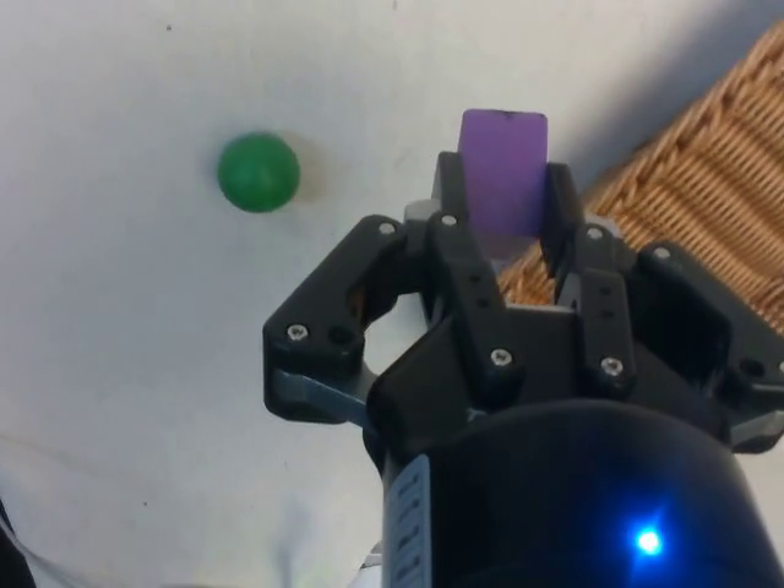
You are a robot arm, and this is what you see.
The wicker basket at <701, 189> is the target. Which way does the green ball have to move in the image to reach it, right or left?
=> right
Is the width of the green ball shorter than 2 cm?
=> no
